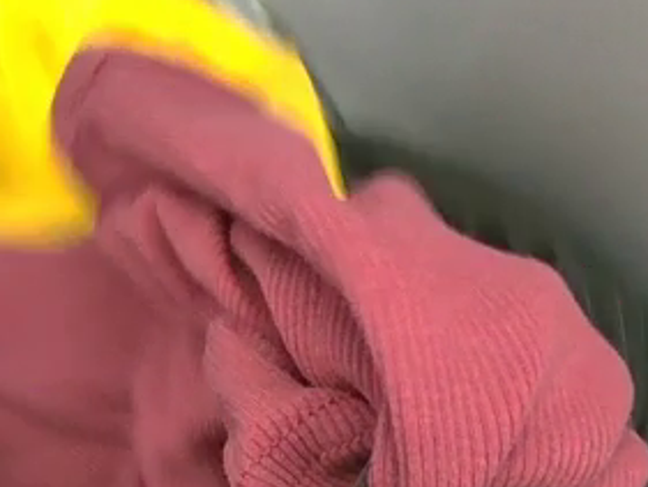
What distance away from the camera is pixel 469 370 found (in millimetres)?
115

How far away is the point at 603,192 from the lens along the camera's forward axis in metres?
0.40

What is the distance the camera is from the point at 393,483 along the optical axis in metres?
0.11

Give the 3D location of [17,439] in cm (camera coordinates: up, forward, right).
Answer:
(-4.8, 25.1, -7.2)

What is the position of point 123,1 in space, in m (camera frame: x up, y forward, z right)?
(0.082, 0.370, -0.066)

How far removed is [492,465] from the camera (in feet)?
0.36

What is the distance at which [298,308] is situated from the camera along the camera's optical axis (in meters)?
0.15

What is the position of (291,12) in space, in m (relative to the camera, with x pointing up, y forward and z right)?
(0.122, 0.561, -0.014)

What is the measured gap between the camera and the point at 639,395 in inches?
13.92

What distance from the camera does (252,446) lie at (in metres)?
0.14

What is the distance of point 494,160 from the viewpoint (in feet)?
1.49

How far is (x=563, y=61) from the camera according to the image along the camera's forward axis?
0.39 m
